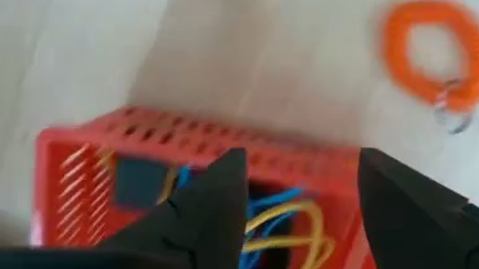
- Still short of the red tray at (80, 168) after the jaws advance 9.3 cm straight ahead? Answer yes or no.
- no
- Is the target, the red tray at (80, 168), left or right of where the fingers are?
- Confirmed: left.
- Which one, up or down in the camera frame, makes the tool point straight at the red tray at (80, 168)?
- Down, in its own frame.
